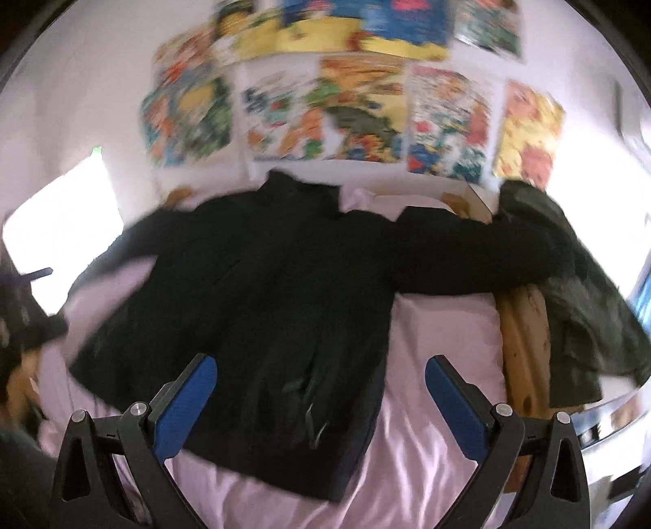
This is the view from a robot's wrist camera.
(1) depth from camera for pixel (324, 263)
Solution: 51.0 cm.
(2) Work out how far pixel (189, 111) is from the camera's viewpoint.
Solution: 69.0 cm.
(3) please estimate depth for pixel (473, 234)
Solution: 43.0 cm.
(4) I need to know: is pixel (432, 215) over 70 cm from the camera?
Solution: Nope.
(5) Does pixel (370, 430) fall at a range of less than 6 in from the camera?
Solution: Nope.
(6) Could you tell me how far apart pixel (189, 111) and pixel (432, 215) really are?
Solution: 92.7 cm.
